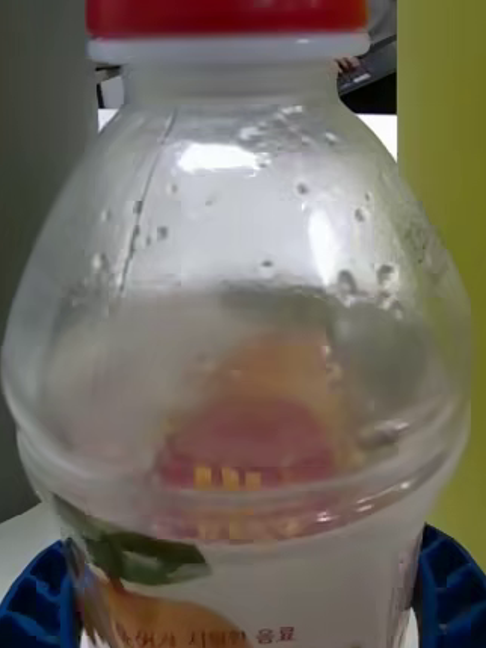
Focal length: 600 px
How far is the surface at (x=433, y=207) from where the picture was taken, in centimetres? 14.8
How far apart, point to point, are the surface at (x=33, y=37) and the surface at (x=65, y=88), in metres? 0.024
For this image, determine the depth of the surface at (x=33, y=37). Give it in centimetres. 18.1
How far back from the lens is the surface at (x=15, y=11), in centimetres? 17.2
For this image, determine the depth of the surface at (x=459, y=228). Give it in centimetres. 14.1
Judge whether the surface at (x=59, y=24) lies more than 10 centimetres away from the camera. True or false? true
